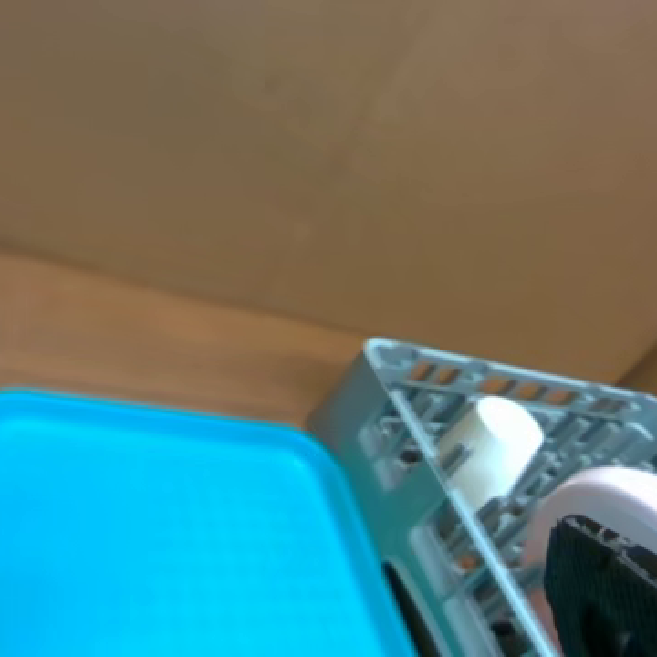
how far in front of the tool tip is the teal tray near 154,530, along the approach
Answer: 22.6 centimeters
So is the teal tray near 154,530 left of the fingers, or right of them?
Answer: Left
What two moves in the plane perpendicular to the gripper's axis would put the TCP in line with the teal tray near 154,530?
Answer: Left: 7.4 centimeters; down: 22.3 centimeters
